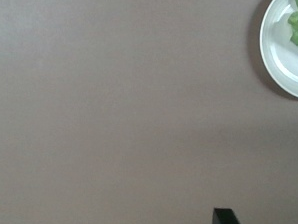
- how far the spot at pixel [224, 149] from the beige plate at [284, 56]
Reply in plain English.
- Looks like 17.6 centimeters.
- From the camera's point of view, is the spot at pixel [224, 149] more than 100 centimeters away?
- no
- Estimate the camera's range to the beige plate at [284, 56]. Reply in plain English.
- Depth: 61.4 centimeters.
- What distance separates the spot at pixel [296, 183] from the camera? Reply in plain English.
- Close to 66.5 centimeters.
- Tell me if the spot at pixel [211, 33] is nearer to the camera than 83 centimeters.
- yes
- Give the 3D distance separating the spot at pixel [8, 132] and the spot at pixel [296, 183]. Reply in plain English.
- They're about 48.2 centimeters apart.
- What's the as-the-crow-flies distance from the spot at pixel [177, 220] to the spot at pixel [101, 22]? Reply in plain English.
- Estimated: 35.1 centimeters.
